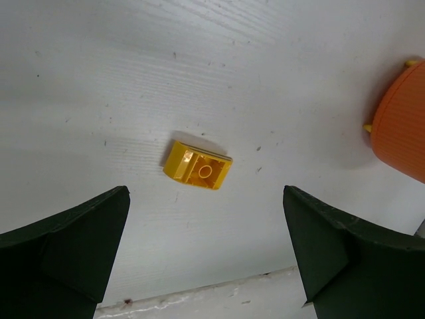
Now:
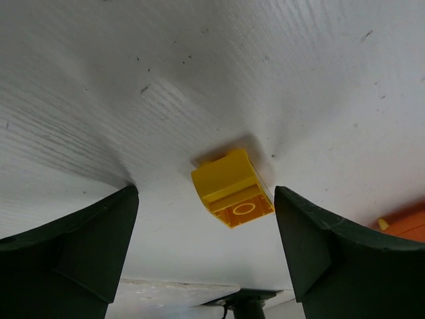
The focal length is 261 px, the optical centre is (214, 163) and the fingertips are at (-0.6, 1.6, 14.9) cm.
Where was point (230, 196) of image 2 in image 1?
[187, 168]
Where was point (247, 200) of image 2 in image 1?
[201, 165]
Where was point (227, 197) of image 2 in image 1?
[187, 170]
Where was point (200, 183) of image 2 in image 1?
[169, 171]
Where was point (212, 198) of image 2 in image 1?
[179, 175]
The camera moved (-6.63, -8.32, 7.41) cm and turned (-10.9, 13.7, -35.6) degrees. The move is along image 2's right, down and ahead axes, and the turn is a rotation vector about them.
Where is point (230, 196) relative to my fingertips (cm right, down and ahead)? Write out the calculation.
Match in image 1: (187, 168)
Lens distortion: small
Without the rotation = (187, 168) rotated by (10.9, -13.7, 35.6) degrees = (142, 82)
Shift in y = 82 - 196 = -114 px
Pixels from centre = 82 - 163 = -81 px
Depth = (focal length × move down - pixels from centre × move ahead) / shift = (261 × (-8.32) - (-81) × 7.41) / (-114) = (-2171.52 - (-600.21)) / (-114) = -1571.31 / (-114) = 13.8 cm
Right of the camera = (x - centre x) × depth / focal length = (230 - 214) × 13.8 / 261 = 0.8 cm
Down from the camera = (y - centre y) × depth / focal length = (196 - 163) × 13.8 / 261 = 1.7 cm
From the fingertips = (right, down, depth) - fingertips = (0.8, 1.7, 13.8) - (-0.6, 1.6, 14.9) = (1.4, 0.1, -1.1) cm
Between the fingers? yes
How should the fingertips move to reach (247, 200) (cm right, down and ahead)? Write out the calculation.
Match in image 1: (201, 165)
Lens distortion: small
Without the rotation = (201, 165) rotated by (10.9, -13.7, 35.6) degrees = (157, 89)
Shift in y = 89 - 200 = -111 px
Pixels from centre = 89 - 163 = -74 px
Depth = (focal length × move down - pixels from centre × move ahead) / shift = (261 × (-8.32) - (-74) × 7.41) / (-111) = (-2171.52 - (-548.34)) / (-111) = -1623.18 / (-111) = 14.6 cm
Right of the camera = (x - centre x) × depth / focal length = (247 - 214) × 14.6 / 261 = 1.8 cm
Down from the camera = (y - centre y) × depth / focal length = (200 - 163) × 14.6 / 261 = 2.1 cm
From the fingertips = (right, down, depth) - fingertips = (1.8, 2.1, 14.6) - (-0.6, 1.6, 14.9) = (2.4, 0.5, -0.3) cm
Between the fingers? maybe
